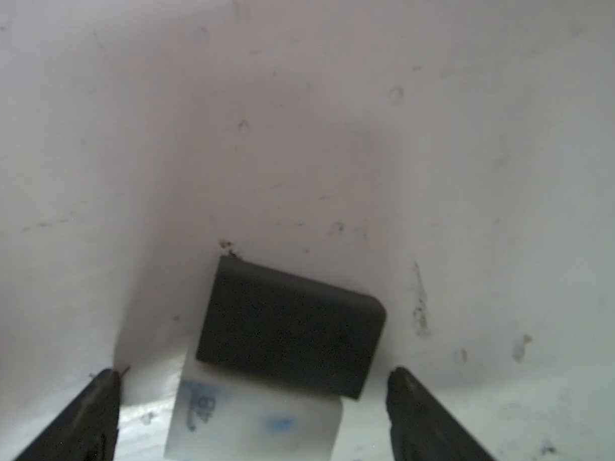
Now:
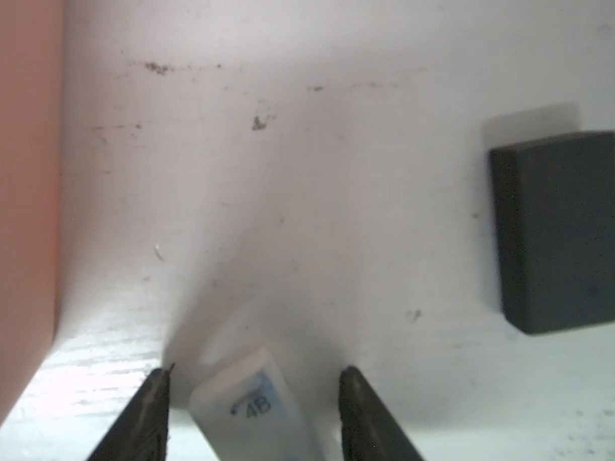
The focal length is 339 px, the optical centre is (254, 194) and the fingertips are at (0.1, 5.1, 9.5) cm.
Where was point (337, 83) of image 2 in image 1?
[11, 231]
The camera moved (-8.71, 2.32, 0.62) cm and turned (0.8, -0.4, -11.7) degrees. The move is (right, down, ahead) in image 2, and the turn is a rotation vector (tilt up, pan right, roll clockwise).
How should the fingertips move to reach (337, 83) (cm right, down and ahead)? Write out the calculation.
Same point in image 1: (11, 231)
Lens distortion: small
Without the rotation = (11, 231) rotated by (-0.8, 0.4, 11.7) degrees = (11, 186)
Shift in x = 11 - 337 = -326 px
Pixels from centre = 11 - 254 = -243 px
Depth = (focal length * move right - pixels from centre * move ahead) / shift = (339 * (-8.71) - (-243) * 0.62) / (-326) = (-2952.69 - (-150.66)) / (-326) = -2802.03 / (-326) = 8.6 cm
Right of the camera ≈ 2.1 cm
Down from the camera ≈ -2.6 cm
From the fingertips = (right, down, depth) - fingertips = (2.1, -2.6, 8.6) - (0.1, 5.1, 9.5) = (2.0, -7.7, -0.9) cm
Would closing now pinch that exact spot? no
